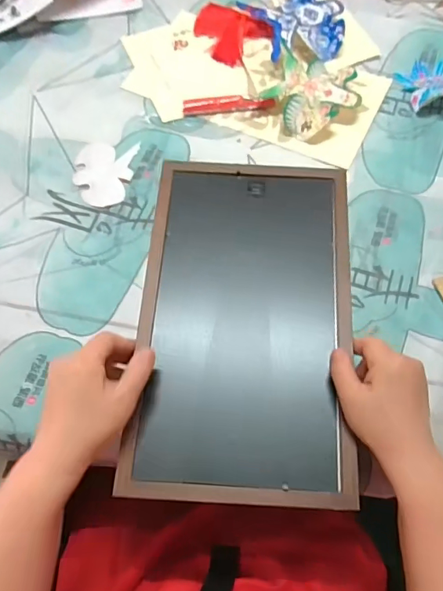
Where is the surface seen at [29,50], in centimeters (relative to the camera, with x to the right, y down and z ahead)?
(-26.4, -33.5, 66.6)

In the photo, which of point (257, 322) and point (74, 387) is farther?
point (257, 322)

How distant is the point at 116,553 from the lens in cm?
47.6

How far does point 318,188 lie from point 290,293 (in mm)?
129

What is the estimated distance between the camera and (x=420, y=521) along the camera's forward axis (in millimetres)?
300

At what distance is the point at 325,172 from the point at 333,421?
0.277 metres

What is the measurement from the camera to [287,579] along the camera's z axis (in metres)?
0.439

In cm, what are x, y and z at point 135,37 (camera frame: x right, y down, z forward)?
(-12.1, -36.3, 68.0)

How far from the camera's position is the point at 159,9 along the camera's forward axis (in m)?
0.701

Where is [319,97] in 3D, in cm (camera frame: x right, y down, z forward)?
(12.7, -24.8, 58.1)

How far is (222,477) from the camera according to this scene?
1.119 feet

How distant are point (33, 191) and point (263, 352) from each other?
0.350 metres

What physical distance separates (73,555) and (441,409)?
0.452 meters

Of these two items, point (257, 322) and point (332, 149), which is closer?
point (257, 322)

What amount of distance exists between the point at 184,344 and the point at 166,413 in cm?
6.7

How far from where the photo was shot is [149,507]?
0.496 meters

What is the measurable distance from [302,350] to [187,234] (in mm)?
170

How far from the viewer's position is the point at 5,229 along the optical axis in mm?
519

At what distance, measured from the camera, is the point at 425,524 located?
0.975 ft

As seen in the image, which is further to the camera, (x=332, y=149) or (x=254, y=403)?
(x=332, y=149)

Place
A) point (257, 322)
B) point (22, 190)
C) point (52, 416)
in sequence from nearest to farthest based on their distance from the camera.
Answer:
1. point (52, 416)
2. point (257, 322)
3. point (22, 190)

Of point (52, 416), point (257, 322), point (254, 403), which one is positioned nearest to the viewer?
point (52, 416)

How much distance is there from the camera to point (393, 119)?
0.594 m
